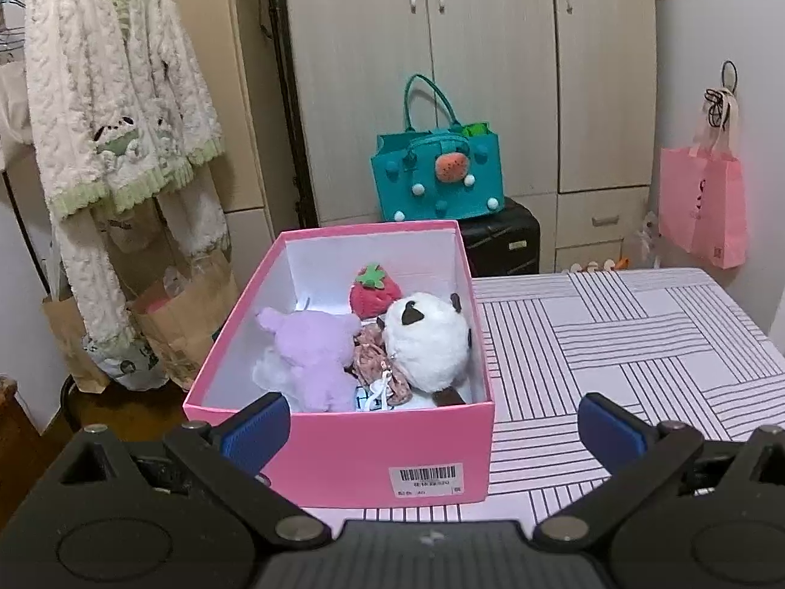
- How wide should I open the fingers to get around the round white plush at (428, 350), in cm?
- Somewhere near 8.2 centimetres.
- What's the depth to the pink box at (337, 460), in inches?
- About 10.7 inches from the camera.
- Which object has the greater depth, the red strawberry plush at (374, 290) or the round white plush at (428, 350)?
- The red strawberry plush, it's more distant.
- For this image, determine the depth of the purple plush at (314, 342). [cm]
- Around 36.5 centimetres.
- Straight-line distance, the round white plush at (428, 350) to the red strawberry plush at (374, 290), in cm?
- About 13.7 centimetres, straight-line.
